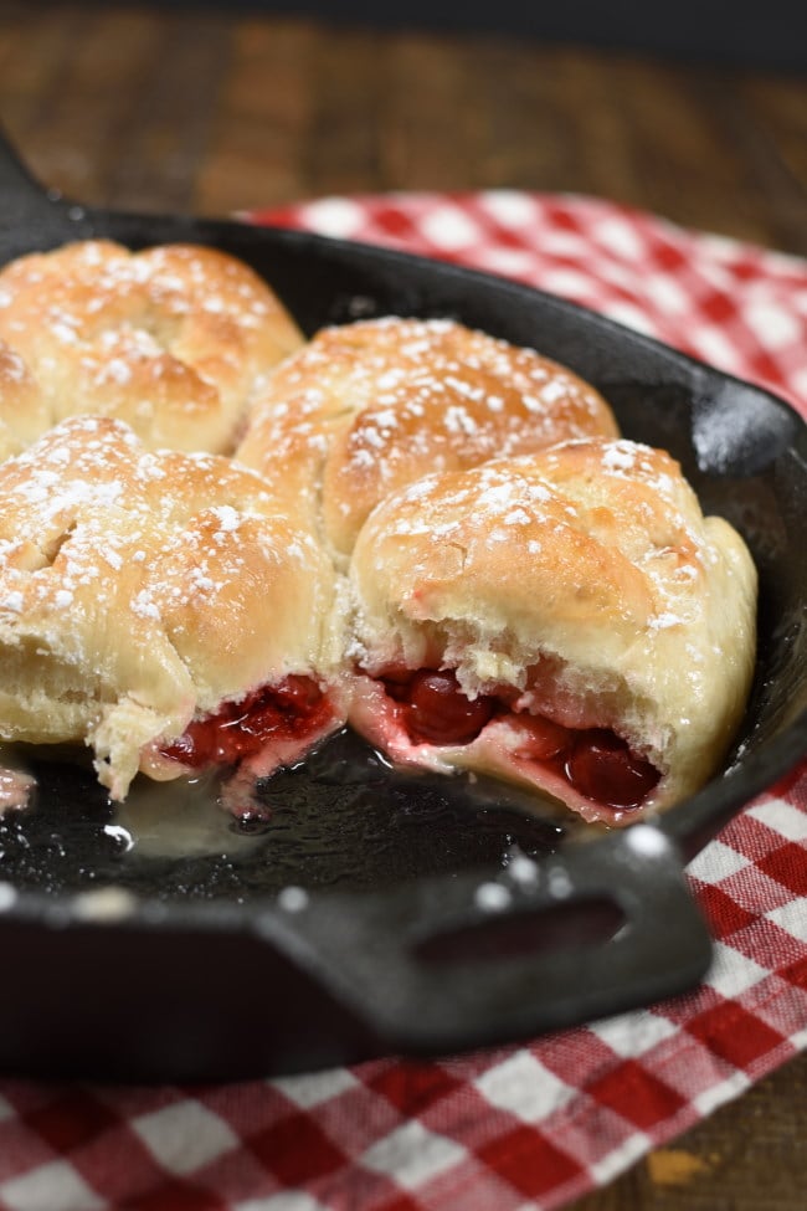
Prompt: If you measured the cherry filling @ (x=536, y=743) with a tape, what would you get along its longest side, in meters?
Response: 0.059 m

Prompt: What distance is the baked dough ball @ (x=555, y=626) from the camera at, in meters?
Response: 0.413 m

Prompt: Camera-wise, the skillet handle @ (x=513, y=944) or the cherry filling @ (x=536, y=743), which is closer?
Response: the skillet handle

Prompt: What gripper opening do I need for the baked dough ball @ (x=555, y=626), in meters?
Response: 0.082 m

